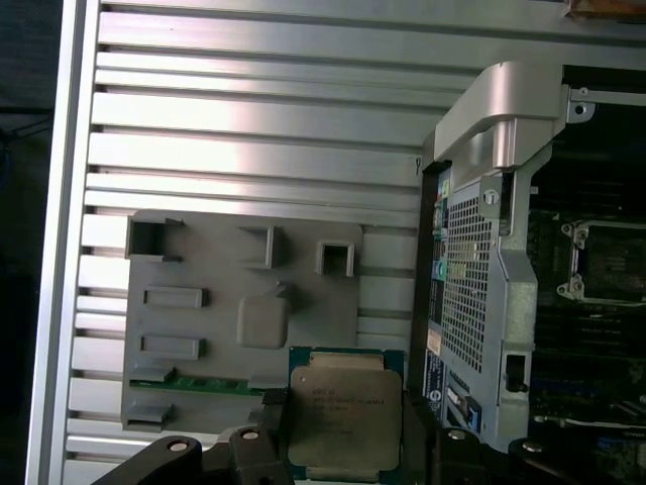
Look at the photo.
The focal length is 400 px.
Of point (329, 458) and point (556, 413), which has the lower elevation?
point (556, 413)
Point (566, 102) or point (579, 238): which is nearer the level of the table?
point (579, 238)
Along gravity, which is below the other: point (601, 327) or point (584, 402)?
point (601, 327)
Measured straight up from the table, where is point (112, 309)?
0.0 centimetres
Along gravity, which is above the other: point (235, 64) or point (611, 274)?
point (611, 274)
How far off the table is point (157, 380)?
3.1 centimetres
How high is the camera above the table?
38.5 centimetres
